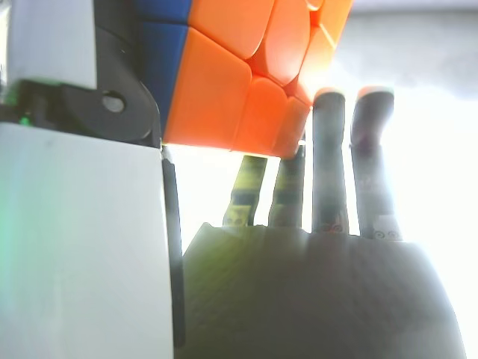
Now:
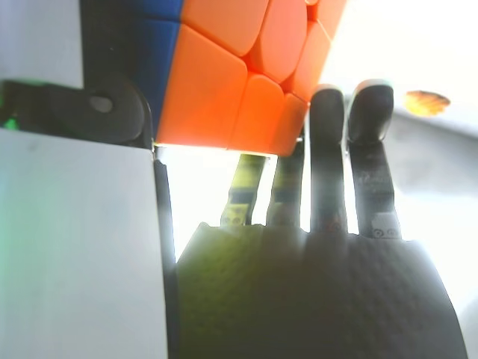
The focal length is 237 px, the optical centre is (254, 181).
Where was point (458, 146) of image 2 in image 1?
out of view
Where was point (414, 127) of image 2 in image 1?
[439, 22]
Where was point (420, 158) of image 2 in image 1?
[456, 55]
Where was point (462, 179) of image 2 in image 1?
out of view
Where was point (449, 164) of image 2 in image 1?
out of view
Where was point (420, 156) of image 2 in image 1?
[454, 53]
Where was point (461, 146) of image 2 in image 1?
out of view
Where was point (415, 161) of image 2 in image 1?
[450, 60]
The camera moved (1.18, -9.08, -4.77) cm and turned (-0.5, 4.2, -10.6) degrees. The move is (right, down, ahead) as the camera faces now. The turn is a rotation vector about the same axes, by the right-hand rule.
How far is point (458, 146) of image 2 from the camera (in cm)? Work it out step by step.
In image 1: out of view, so can't triangulate
Depth ≈ 35.2 cm
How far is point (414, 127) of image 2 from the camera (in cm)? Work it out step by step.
In image 1: (439, 22)
Lens distortion: too large to triangulate
Depth ≈ 38.8 cm
